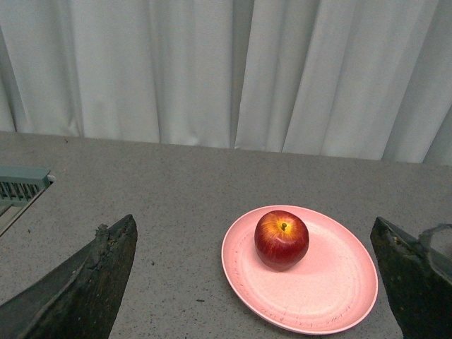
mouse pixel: not in this picture
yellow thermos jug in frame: no
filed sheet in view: no
